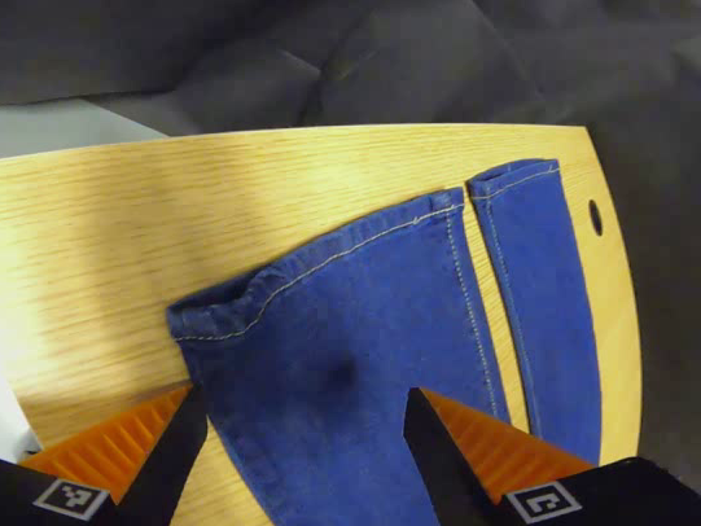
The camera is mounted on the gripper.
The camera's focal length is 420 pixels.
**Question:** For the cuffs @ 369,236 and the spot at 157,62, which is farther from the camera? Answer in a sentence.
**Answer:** Of the cuffs @ 369,236 and the spot at 157,62, the one farther from the camera is the spot at 157,62.

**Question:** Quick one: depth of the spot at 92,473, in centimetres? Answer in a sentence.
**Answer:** The spot at 92,473 lies at roughly 7.9 cm from the camera.

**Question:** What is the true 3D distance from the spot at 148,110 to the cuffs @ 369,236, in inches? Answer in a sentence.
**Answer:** A string stretched from the spot at 148,110 to the cuffs @ 369,236 would measure 34.7 in.

